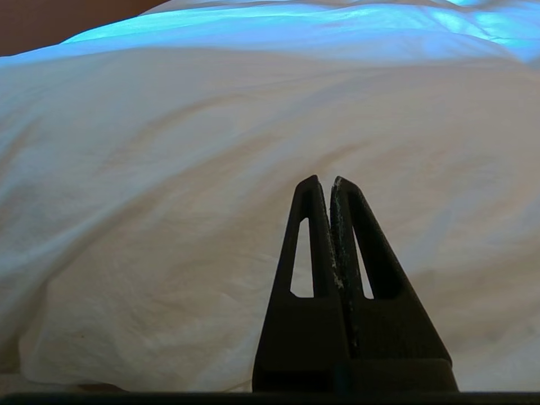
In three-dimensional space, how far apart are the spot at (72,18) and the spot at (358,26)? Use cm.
Roughly 141.3 centimeters.

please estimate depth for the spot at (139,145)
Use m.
Approximately 0.394 meters.

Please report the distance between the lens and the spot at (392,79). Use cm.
Close to 42.2 centimeters.

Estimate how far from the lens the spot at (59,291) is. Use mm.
Roughly 393 millimeters from the viewpoint.

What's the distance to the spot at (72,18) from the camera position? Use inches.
62.8 inches or so.

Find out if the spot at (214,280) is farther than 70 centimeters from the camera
no

